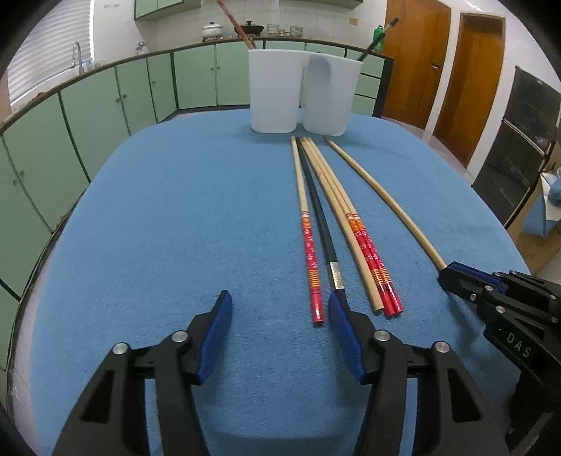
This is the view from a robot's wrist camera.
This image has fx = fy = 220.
From the camera's point of view, which is nearer: the white two-compartment holder located at (274, 93) or the plain wooden chopstick located at (390, 200)?
(a) the plain wooden chopstick
(b) the white two-compartment holder
Answer: (a) the plain wooden chopstick
How far is the black chopstick located at (324, 231) from me, looking through this camera?
(a) 0.08 m
(b) 0.15 m
Answer: (b) 0.15 m
Ranking the spot at (181, 207) and the red-patterned chopstick located at (310, 259) by distance from the camera, which comes out farther?
(a) the spot at (181, 207)
(b) the red-patterned chopstick located at (310, 259)
Answer: (a) the spot at (181, 207)
How far does the blue tablecloth located at (175, 228) lie from the point of view of this shot?
(a) 0.15 m
(b) 0.23 m
Answer: (a) 0.15 m
Where along the depth axis is the spot at (317, 188), counting from the camera?
(a) 0.55 m
(b) 0.27 m
(c) 0.19 m
(d) 0.39 m
Answer: (c) 0.19 m
How far is the spot at (223, 349) from me, looking through this camera?
(a) 0.22 m
(b) 0.10 m
(c) 0.15 m
(d) 0.31 m
Answer: (b) 0.10 m
